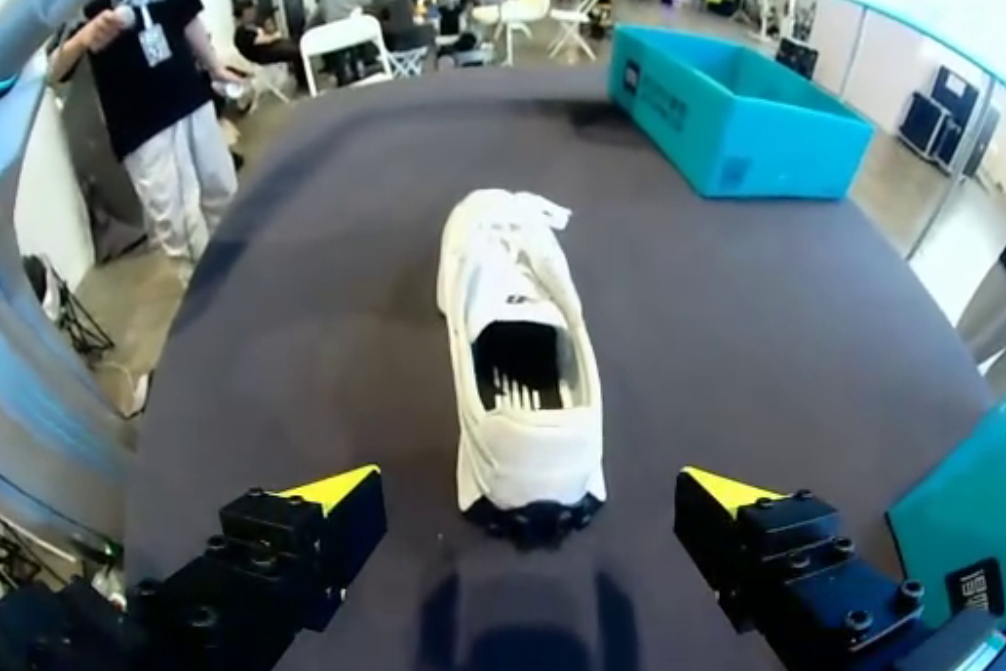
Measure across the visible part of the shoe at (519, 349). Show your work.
True size ~ 7.4 cm
Endpoints: (451, 357), (590, 342)
Size in pixels = sqrt((590 - 451)**2 + (357 - 342)**2) = 140 px
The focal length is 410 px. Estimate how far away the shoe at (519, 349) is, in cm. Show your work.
Depth = focal length * true size / size in pixels = 410 * 7.4 / 140 = 21.7 cm
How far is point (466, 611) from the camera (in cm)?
20.1
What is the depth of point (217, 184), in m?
1.005
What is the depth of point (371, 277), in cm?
36.9
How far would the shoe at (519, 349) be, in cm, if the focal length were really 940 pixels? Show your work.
Depth = focal length * true size / size in pixels = 940 * 7.4 / 140 = 49.7 cm
